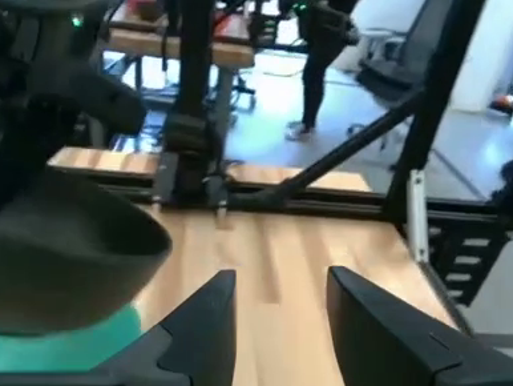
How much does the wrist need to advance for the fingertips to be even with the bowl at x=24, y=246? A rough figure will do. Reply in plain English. Approx. 69 mm.
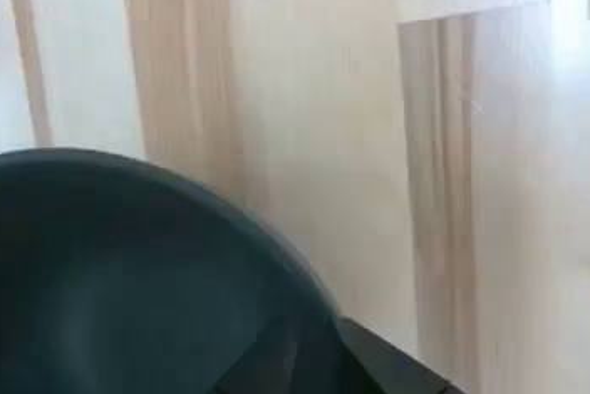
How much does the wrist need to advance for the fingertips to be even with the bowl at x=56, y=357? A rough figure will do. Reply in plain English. Approx. 58 mm.
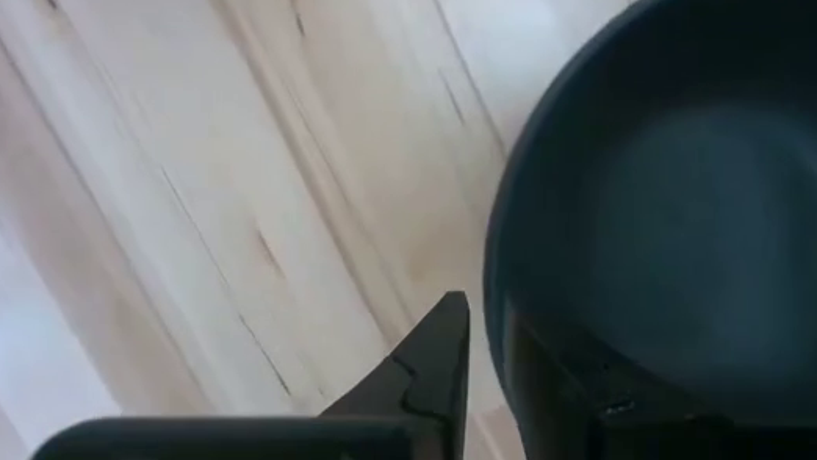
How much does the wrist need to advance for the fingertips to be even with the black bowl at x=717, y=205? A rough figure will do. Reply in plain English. Approx. 68 mm.
